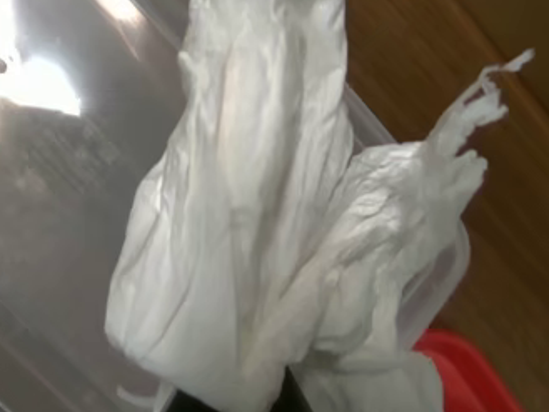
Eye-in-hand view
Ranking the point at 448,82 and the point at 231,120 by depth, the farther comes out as the point at 448,82.
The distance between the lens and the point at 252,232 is 0.084 meters.
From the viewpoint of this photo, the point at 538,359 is 0.374 meters away.
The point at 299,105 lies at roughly 0.086 meters from the camera.
